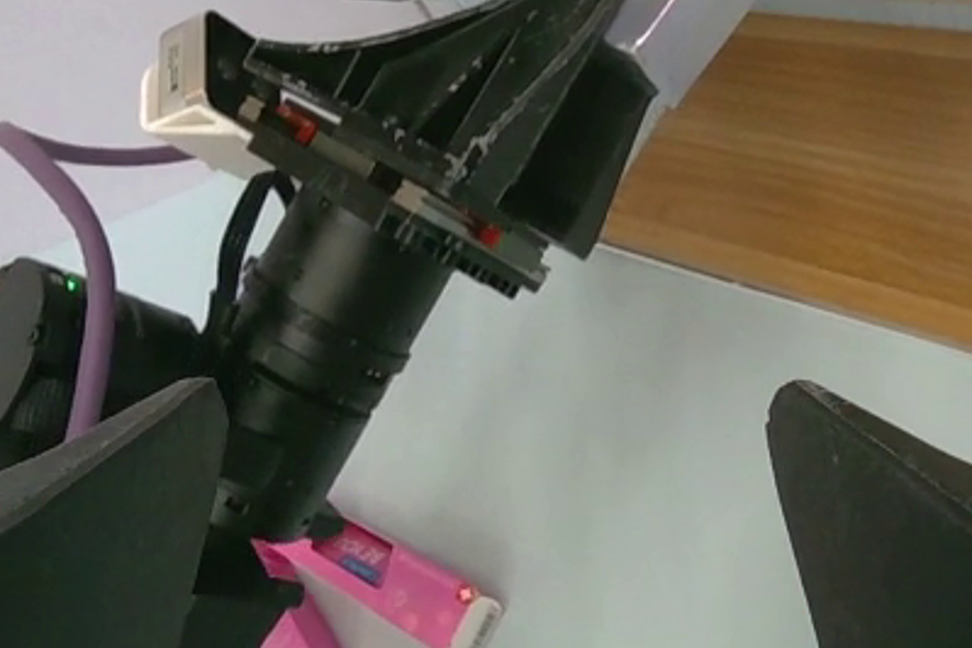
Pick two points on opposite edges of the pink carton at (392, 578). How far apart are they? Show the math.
Real size ≈ 3.6 cm
Edges: (373, 611), (410, 551)
Size in the image = √((410 - 373)² + (611 - 551)²) = 70 px
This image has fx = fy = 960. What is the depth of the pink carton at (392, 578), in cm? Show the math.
Depth = focal length × real size / size in the image = 960 × 3.6 / 70 = 49.4 cm
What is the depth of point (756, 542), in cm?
45.4
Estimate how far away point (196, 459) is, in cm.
13.7
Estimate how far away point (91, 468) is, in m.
0.104
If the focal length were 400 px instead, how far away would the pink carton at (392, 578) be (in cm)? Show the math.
Depth = focal length × real size / size in the image = 400 × 3.6 / 70 = 20.6 cm
